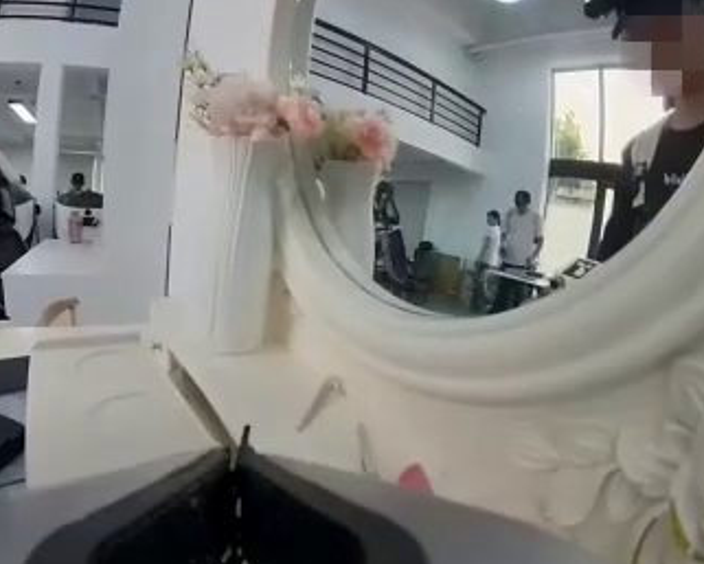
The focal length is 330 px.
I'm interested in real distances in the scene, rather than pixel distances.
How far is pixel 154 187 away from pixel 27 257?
67.3cm

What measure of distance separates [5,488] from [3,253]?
1683mm

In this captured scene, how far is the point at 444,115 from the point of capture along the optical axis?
4560mm

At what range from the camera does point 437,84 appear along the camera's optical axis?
14.416 feet

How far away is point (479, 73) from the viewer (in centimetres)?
464.3

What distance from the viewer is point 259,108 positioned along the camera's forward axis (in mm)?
300

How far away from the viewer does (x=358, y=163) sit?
1.328 ft

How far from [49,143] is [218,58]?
2.729m

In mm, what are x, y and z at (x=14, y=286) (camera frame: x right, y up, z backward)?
(-1070, -3, -707)

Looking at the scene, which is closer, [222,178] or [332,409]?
[332,409]

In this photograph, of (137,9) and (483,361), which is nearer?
(483,361)

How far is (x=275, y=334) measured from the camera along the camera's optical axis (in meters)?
0.383

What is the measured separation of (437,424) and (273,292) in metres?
0.226

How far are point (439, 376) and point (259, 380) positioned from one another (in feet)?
0.571

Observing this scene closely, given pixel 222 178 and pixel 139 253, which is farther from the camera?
pixel 139 253

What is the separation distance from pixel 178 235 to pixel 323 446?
924 mm

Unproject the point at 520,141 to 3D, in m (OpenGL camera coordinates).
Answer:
(2.323, 1.835, -4.349)

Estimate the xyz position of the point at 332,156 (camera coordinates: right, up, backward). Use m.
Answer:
(-0.020, 0.155, -0.405)

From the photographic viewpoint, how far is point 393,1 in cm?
380.2

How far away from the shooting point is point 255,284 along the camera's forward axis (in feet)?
1.119

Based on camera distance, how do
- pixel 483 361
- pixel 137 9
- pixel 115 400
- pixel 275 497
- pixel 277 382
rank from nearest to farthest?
pixel 275 497, pixel 483 361, pixel 115 400, pixel 277 382, pixel 137 9

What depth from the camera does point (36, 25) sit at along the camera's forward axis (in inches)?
62.49

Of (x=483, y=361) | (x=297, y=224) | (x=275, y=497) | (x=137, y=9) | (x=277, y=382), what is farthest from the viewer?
(x=137, y=9)
